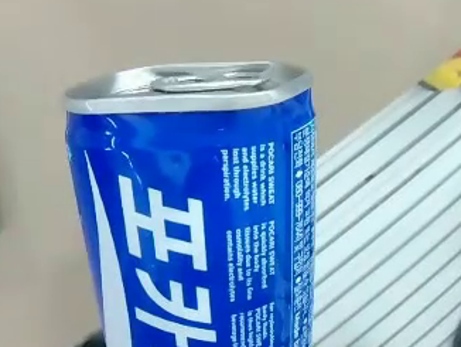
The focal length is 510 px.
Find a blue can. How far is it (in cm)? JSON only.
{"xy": [193, 157], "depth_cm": 8.2}
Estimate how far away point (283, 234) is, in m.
0.092
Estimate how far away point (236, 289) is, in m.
0.092
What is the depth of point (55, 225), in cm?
35.5
